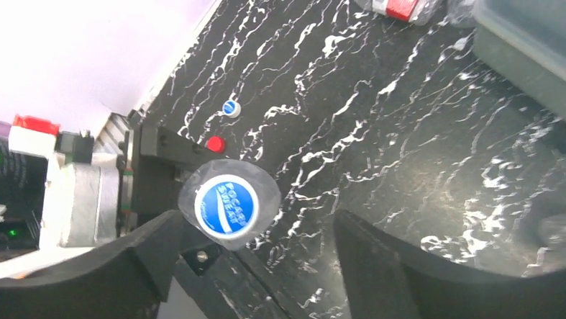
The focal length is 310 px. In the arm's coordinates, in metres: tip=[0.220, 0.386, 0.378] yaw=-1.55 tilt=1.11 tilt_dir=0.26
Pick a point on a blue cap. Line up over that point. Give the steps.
Blue cap: pixel (226, 205)
Where the gripper would land: (257, 215)
Offset right in the picture: about -0.008 m
Offset up in the picture: about 0.004 m
Picture right, in the arm's axes = (cos(yaw), sin(yaw)) = (cos(-1.55), sin(-1.55)) = (0.021, -1.000)
Picture up, in the arm's axes = (-sin(yaw), cos(yaw)) = (1.000, 0.021)
Move = offset right * picture right + offset up * picture up = -0.008 * (0.021, -1.000) + 0.004 * (1.000, 0.021) = (0.004, 0.008) m
Target = tip + move = (0.220, 0.386) + (0.004, 0.008) = (0.224, 0.394) m
Distance to move = sqrt(0.004^2 + 0.008^2) = 0.009 m
Lined up to begin with (within 0.02 m)? 0.009 < 0.02, so yes
